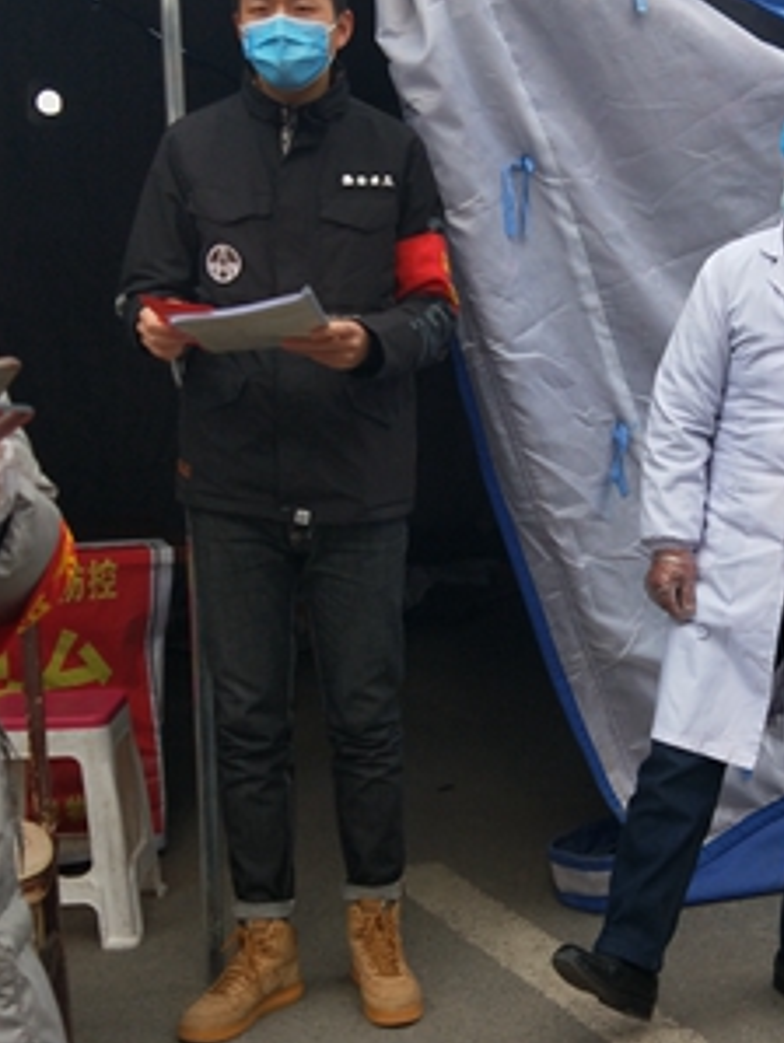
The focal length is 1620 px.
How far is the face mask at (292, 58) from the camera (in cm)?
250.0
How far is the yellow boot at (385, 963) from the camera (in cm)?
275.0
